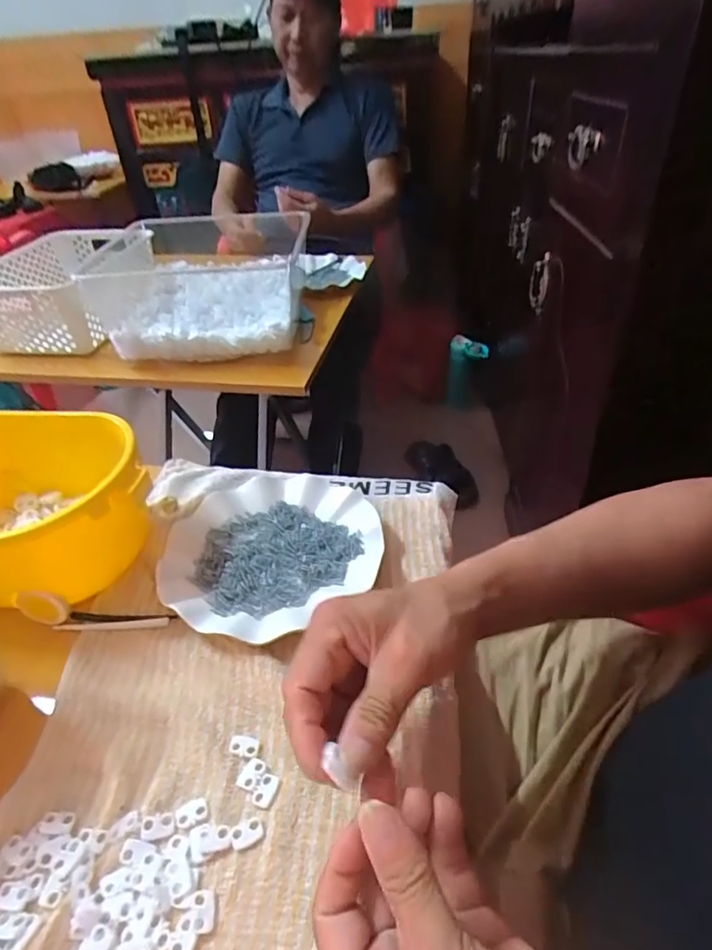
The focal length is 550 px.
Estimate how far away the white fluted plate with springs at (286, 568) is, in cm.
48.0
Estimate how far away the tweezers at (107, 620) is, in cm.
43.5
